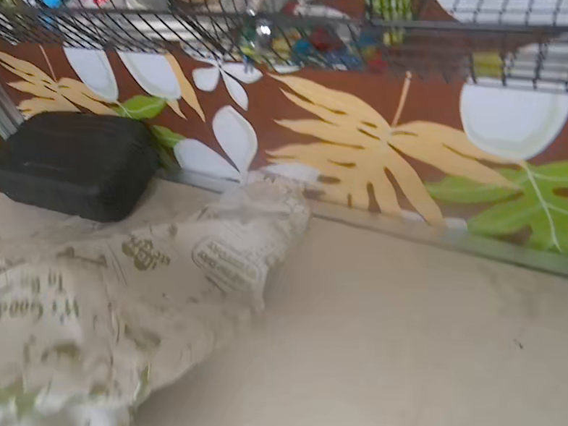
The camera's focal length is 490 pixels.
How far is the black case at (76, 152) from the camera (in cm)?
70.8
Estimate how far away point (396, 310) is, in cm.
47.8
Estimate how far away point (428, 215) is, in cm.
54.1
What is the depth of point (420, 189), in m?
0.521
